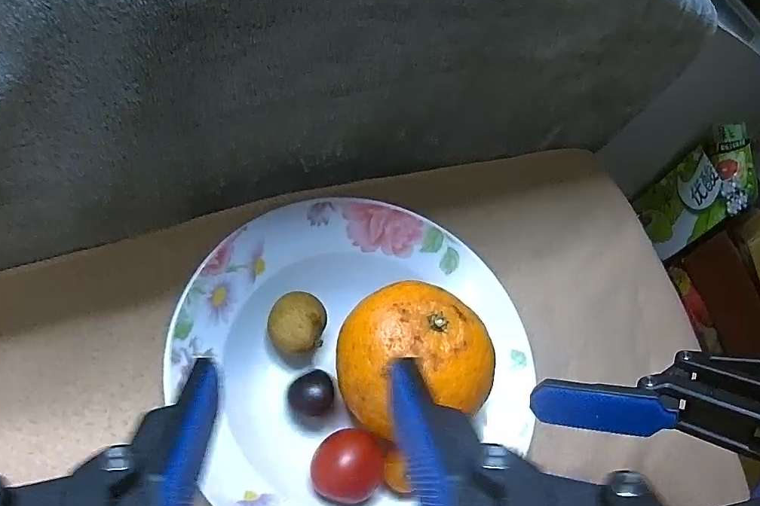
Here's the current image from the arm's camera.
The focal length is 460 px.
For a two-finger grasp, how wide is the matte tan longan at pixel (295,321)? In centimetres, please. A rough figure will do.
3 centimetres
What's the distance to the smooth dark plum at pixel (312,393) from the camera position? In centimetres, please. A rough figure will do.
19 centimetres
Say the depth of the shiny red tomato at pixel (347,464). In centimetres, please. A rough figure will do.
17 centimetres
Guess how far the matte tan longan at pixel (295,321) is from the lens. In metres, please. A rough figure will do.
0.20 metres
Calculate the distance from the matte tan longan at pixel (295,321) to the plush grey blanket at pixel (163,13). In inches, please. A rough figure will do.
5 inches
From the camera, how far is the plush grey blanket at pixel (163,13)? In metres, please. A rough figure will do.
0.11 metres
